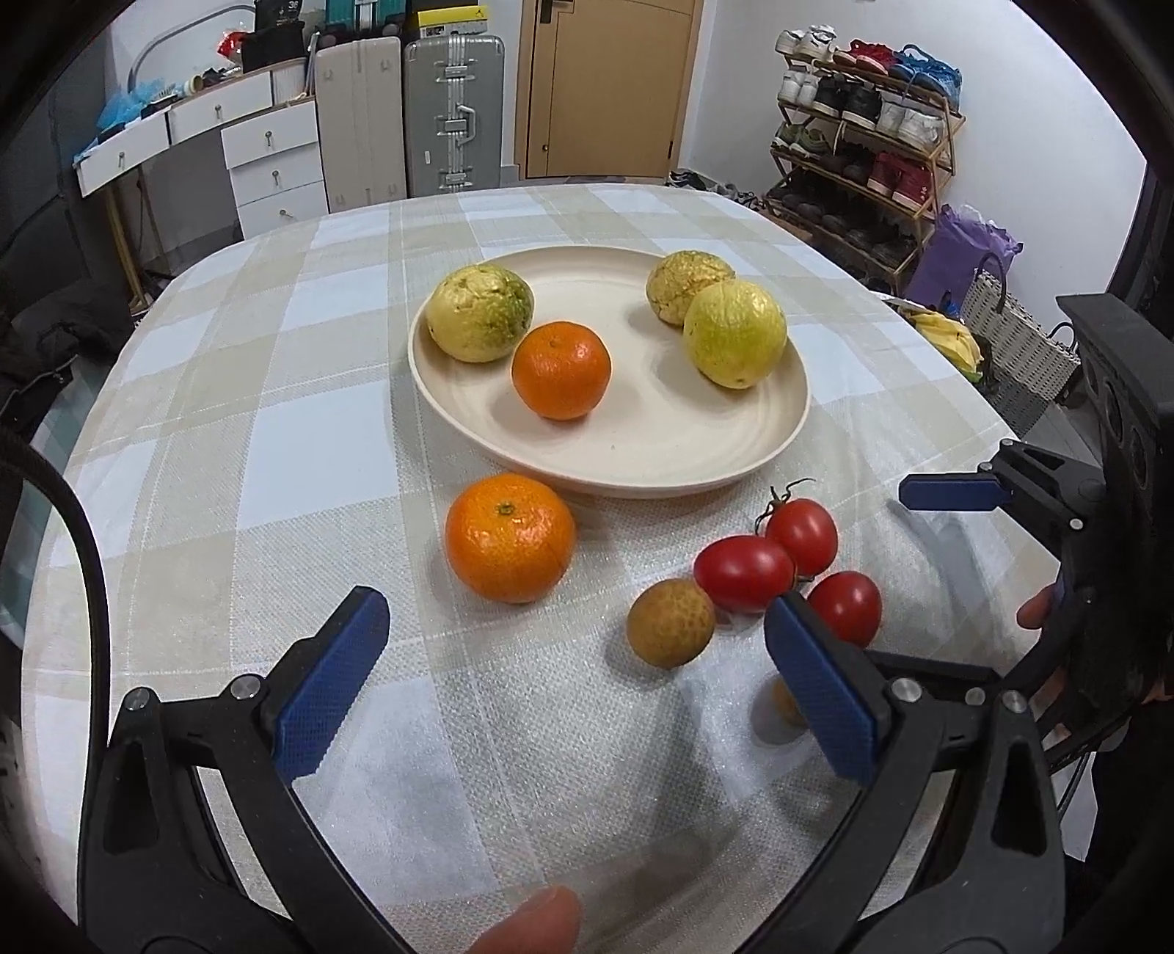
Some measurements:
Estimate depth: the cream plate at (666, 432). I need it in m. 0.198 m
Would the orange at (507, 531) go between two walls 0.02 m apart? no
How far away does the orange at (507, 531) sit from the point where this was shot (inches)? 4.9 in
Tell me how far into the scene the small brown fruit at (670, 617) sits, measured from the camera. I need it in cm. 11.9 cm
